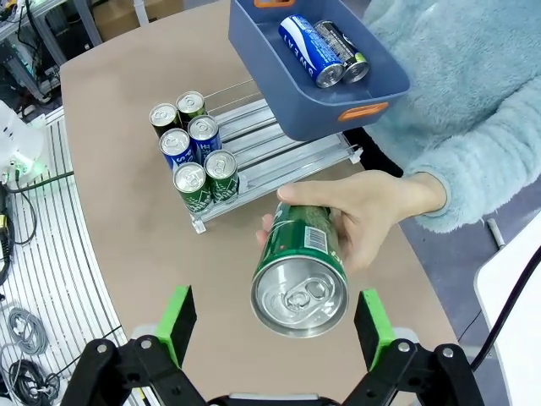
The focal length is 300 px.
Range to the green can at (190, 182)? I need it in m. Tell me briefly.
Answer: Roughly 0.462 m from the viewpoint.
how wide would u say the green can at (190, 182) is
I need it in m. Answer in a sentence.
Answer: It measures about 0.045 m.
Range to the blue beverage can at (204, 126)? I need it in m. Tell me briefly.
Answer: 0.494 m.
